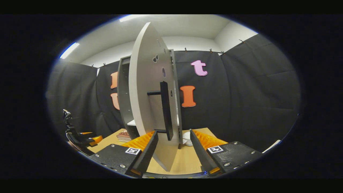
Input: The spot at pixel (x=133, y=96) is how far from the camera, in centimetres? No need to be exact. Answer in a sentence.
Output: Seen from the camera, the spot at pixel (x=133, y=96) lies at a depth of 13 cm.
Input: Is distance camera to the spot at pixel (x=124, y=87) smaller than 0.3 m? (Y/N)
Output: N
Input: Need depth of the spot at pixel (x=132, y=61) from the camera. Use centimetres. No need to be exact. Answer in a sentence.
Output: The distance from the camera to the spot at pixel (x=132, y=61) is 12 cm.
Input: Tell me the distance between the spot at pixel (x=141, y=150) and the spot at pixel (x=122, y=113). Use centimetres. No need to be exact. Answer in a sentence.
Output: The actual distance between the spot at pixel (x=141, y=150) and the spot at pixel (x=122, y=113) is close to 55 cm.
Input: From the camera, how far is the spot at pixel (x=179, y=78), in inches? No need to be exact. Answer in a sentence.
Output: Looking through the camera, the spot at pixel (x=179, y=78) is about 32 in away.
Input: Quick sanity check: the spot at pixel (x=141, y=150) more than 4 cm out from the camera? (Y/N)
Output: Y
